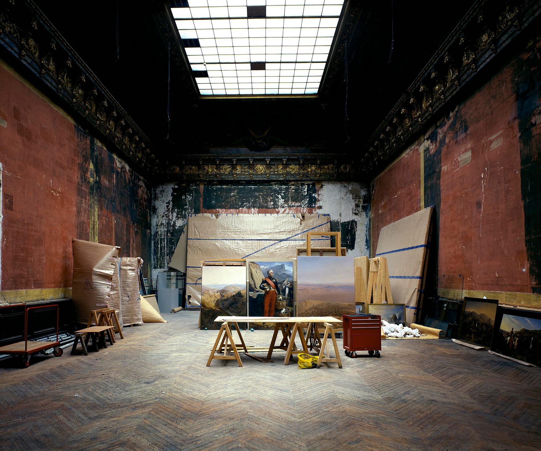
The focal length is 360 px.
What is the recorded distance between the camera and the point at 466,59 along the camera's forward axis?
681 cm

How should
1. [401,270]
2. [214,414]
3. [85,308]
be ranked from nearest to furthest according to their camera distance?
[214,414] → [85,308] → [401,270]

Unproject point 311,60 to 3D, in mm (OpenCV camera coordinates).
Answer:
(1065, -4318, 9430)

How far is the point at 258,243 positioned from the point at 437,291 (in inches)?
268

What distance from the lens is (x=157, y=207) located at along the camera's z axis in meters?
13.8

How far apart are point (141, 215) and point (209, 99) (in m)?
4.63

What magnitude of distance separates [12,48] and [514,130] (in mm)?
8133

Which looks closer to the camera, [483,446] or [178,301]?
[483,446]

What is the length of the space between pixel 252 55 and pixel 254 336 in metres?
6.84

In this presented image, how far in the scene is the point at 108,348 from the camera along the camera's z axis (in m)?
6.07

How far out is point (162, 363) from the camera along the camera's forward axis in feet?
16.4

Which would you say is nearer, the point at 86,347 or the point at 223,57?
the point at 86,347

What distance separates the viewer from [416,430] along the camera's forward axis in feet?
9.25

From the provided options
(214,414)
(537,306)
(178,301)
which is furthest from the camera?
(178,301)

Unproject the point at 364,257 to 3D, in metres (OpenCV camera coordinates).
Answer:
(2.49, 0.85, 9.55)

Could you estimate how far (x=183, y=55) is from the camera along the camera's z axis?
8984 millimetres

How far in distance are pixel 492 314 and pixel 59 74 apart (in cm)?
909

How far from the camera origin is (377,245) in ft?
38.7

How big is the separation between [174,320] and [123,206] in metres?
3.80

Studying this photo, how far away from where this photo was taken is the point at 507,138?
19.2 feet

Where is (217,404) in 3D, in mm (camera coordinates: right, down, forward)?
(-500, 1680, 3383)

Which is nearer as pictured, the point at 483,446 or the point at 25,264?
the point at 483,446

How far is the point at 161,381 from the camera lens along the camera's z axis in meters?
4.14
